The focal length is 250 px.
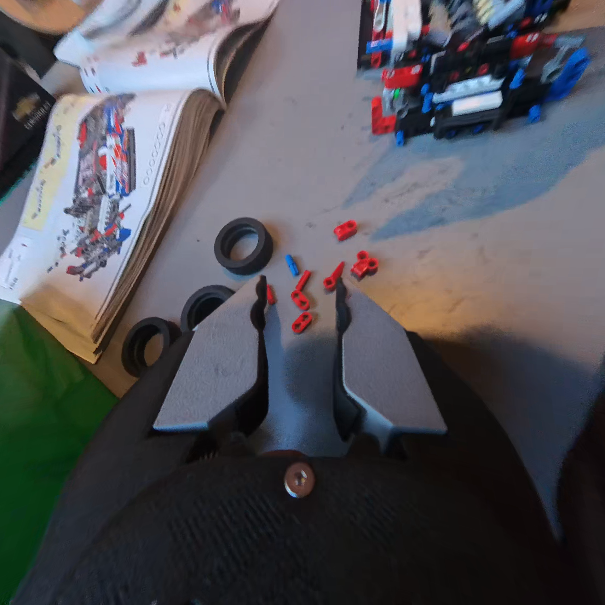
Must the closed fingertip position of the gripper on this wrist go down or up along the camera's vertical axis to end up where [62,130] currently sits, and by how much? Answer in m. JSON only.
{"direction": "up", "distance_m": 0.168}

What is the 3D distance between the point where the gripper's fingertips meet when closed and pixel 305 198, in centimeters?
8.0

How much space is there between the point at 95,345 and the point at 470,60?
324mm

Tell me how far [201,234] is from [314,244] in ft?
0.33

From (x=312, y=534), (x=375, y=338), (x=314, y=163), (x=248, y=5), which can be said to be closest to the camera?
(x=312, y=534)

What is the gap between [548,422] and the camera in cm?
11.9

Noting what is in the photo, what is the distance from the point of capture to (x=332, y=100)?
221 millimetres

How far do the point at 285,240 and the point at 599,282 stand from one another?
17.9 centimetres

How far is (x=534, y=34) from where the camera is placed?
0.15 m

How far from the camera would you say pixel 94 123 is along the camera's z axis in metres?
0.25

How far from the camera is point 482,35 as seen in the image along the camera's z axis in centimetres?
16.2

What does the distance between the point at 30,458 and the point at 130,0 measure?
0.61m

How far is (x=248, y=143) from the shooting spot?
0.766 ft

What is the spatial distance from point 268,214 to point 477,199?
0.14 meters

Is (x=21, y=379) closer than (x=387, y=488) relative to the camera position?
No

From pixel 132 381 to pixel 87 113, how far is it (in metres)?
0.28

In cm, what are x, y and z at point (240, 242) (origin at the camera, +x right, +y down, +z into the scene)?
(-4.9, -4.8, 20.1)

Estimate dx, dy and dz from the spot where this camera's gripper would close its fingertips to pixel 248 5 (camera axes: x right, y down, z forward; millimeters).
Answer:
(-64, -340, 151)

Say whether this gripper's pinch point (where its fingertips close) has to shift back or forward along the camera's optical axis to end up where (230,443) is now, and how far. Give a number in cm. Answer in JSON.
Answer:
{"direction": "back", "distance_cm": 9.4}

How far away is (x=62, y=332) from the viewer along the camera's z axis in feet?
0.70

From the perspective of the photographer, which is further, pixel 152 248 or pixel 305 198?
pixel 152 248

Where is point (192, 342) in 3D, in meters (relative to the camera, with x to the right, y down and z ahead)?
(-0.038, 0.014, 0.088)

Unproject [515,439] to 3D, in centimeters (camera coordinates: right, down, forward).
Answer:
(10.1, 6.5, 12.0)

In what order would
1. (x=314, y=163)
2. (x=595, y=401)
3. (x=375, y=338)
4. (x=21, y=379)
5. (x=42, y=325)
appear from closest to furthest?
(x=375, y=338)
(x=595, y=401)
(x=21, y=379)
(x=314, y=163)
(x=42, y=325)

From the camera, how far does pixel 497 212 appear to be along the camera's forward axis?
15.4cm

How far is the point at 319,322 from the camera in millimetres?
164

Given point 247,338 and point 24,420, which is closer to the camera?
point 247,338
